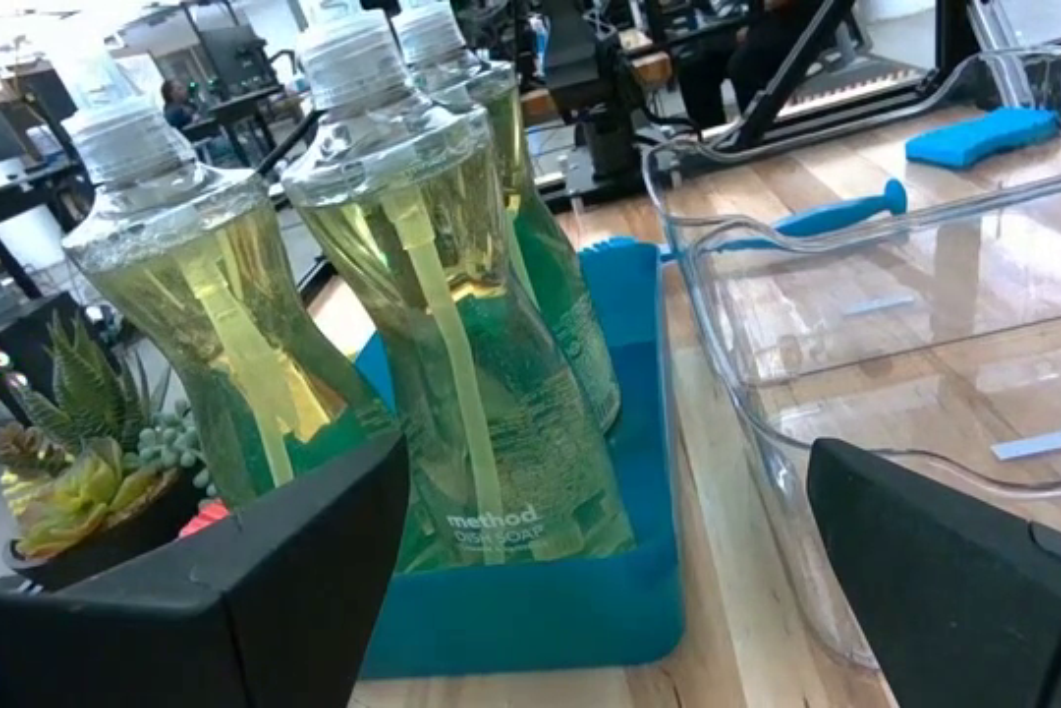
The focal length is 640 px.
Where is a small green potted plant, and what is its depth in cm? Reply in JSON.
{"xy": [103, 461], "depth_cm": 33.6}
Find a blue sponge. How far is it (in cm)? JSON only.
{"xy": [1012, 128], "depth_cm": 53.3}
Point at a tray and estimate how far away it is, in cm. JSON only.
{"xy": [566, 612], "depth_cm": 23.1}
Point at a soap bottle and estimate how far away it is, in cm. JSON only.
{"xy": [391, 183], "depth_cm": 16.8}
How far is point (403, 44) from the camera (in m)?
0.270
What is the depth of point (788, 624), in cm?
24.1
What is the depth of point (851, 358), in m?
0.364
